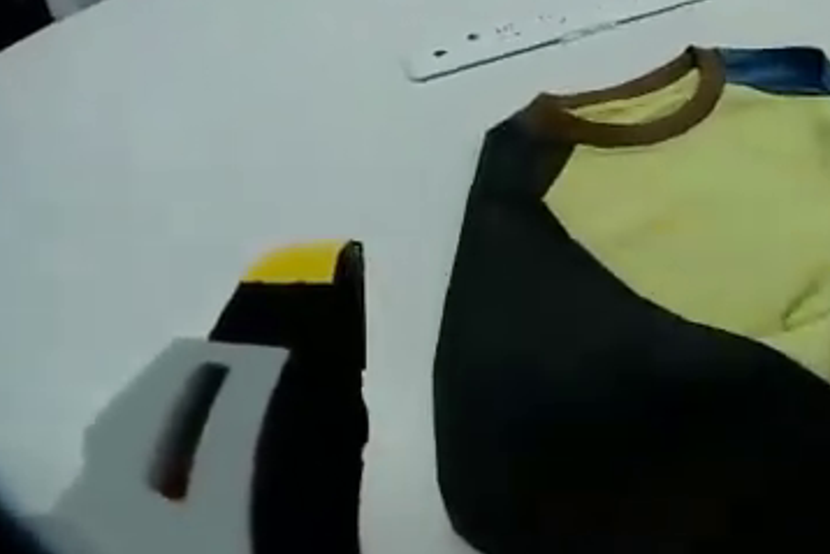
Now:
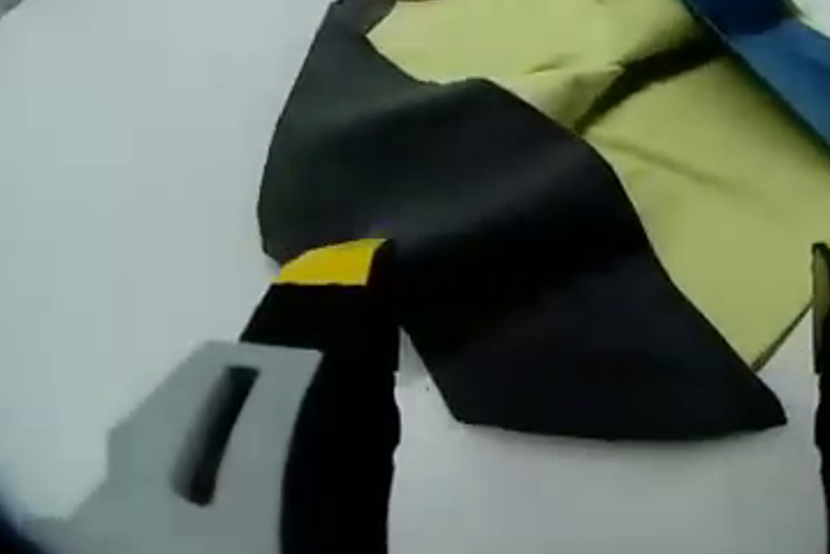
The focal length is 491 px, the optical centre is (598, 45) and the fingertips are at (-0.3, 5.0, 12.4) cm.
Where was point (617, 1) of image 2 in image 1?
out of view
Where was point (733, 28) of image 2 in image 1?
out of view
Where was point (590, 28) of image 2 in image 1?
[825, 213]
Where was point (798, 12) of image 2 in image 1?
out of view
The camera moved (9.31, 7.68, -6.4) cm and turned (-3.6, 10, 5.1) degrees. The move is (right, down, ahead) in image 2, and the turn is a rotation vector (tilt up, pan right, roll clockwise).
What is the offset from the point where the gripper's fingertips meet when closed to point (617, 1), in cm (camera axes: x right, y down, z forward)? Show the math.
Same point in image 1: out of view, so can't triangulate
Estimated depth: about 32.8 cm
Right of the camera = (x - centre x) * depth / focal length = (617 - 598) * 32.8 / 491 = 1.3 cm
Down from the camera = (y - centre y) * depth / focal length = (1 - 45) * 32.8 / 491 = -2.9 cm
From the fingertips = (right, down, depth) - fingertips = (1.3, -2.9, 32.8) - (-0.3, 5.0, 12.4) = (1.6, -7.9, 20.4) cm
Between the fingers? no
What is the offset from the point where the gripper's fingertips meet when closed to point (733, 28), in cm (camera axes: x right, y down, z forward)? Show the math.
Same point in image 1: out of view, so can't triangulate
Estimated depth: about 28.1 cm
Right of the camera: about 7.9 cm
Down from the camera: about -0.9 cm
From the fingertips = (right, down, depth) - fingertips = (7.9, -0.9, 28.1) - (-0.3, 5.0, 12.4) = (8.2, -5.9, 15.7) cm
Between the fingers? no
